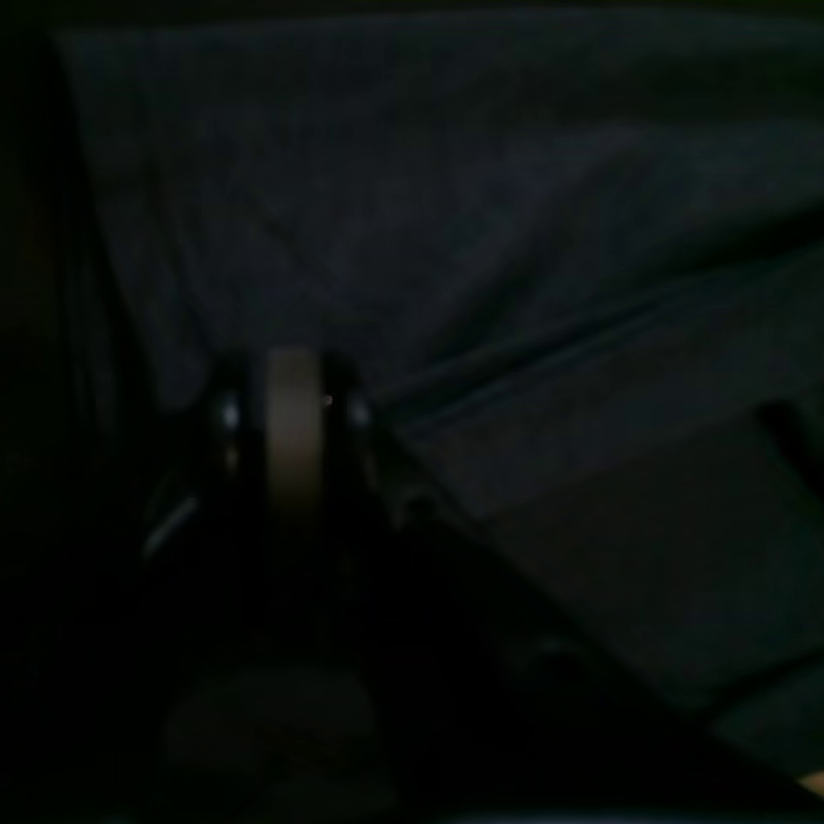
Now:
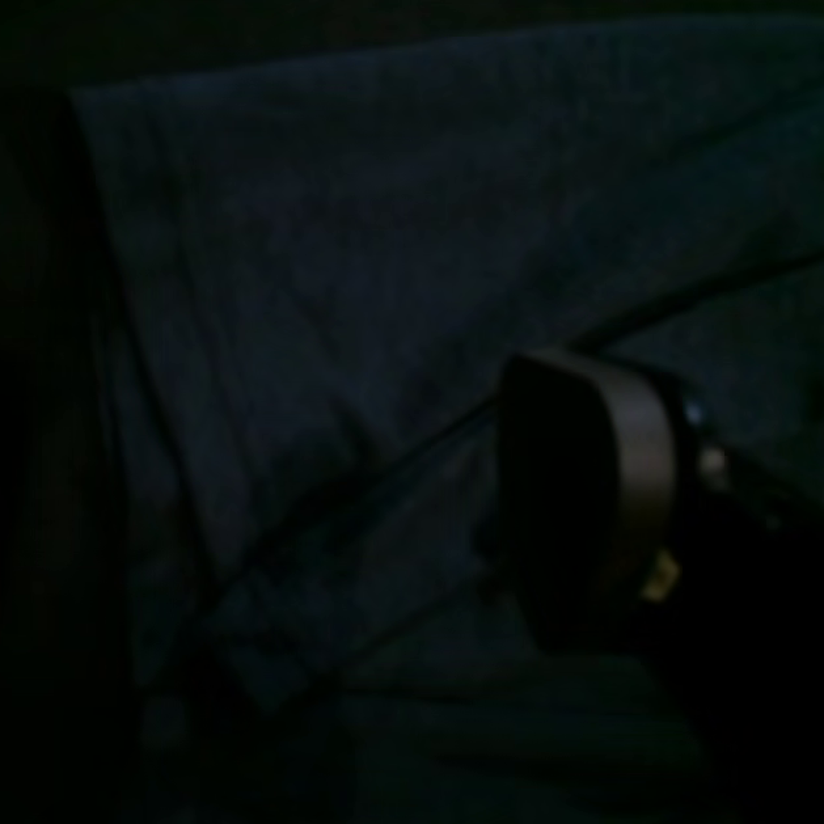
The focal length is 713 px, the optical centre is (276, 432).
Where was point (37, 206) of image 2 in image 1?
[17, 143]
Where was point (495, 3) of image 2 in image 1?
out of view
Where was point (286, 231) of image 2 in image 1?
[258, 181]
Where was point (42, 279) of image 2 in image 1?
[20, 216]
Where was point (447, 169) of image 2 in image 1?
[409, 133]
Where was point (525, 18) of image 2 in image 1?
out of view
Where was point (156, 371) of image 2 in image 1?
[131, 310]
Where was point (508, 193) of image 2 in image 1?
[465, 158]
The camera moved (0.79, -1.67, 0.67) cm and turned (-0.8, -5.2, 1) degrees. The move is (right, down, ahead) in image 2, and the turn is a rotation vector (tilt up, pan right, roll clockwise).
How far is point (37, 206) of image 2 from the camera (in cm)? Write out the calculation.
Same point in image 1: (17, 143)
Lens distortion: small
With the camera's turn undone = (17, 143) rotated by (0.8, 5.2, -1) degrees = (82, 144)
Parallax in y = 144 − 206 = -62 px
Pixels from centre = 144 − 432 = -288 px
Depth = (focal length × move down − pixels from centre × move ahead) / parallax = (713 × (-1.67) − (-288) × 0.67) / (-62) = (-1190.71 − (-192.96)) / (-62) = -997.75 / (-62) = 16.1 cm
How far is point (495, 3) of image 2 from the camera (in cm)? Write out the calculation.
Same point in image 1: out of view, so can't triangulate
Estimated depth ≈ 16.4 cm
